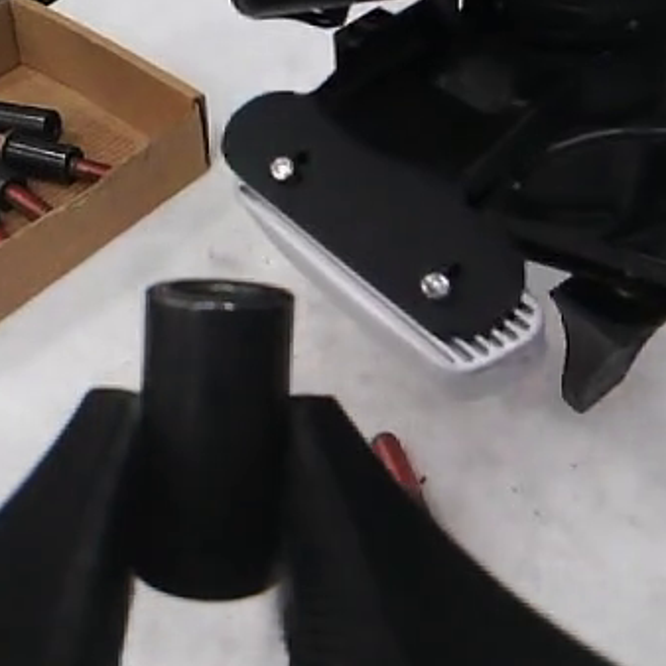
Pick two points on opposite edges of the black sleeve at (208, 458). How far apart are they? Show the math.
Physical size ≈ 3.7 cm
Edges: (196, 600), (225, 280)
Apparent size = √((225 − 196)² + (600 − 280)²) = 321 px
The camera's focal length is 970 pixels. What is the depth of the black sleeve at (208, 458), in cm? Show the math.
Depth = focal length × physical size ÷ apparent size = 970 × 3.7 ÷ 321 = 11.2 cm
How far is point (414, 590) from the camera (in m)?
0.08
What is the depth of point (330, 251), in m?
0.19
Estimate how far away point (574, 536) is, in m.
0.30
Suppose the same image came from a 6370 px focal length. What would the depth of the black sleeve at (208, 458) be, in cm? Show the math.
Depth = focal length × physical size ÷ apparent size = 6370 × 3.7 ÷ 321 = 73.4 cm
